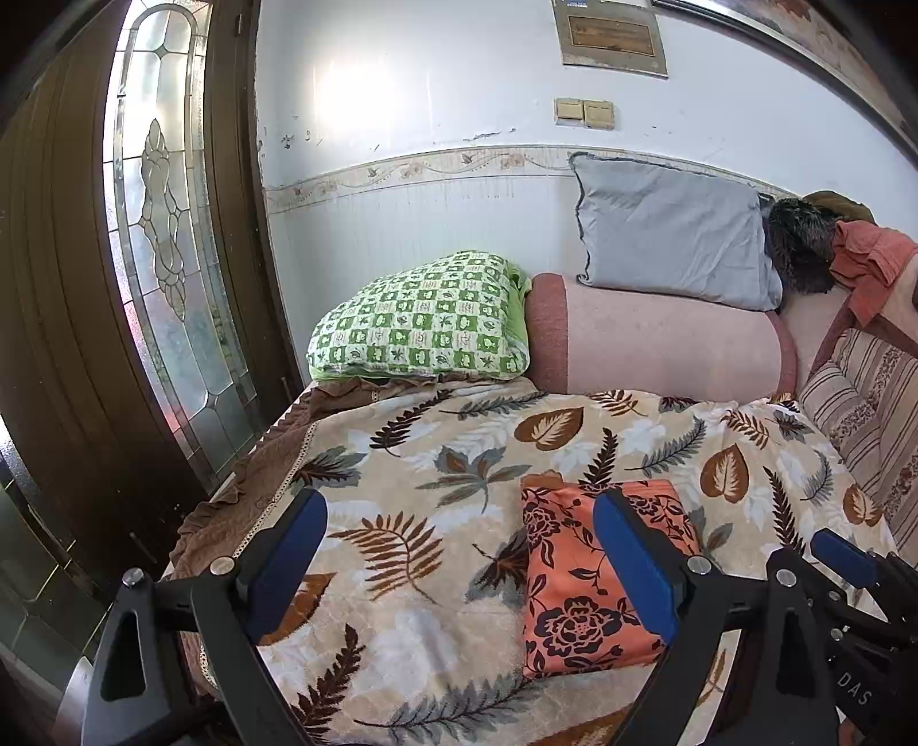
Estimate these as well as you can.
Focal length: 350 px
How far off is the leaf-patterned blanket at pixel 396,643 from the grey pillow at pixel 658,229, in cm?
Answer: 100.5
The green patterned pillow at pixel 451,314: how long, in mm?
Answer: 500
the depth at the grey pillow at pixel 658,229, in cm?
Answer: 73.0
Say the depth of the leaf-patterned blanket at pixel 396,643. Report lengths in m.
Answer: 0.314
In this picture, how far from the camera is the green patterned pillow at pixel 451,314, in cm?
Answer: 75.4
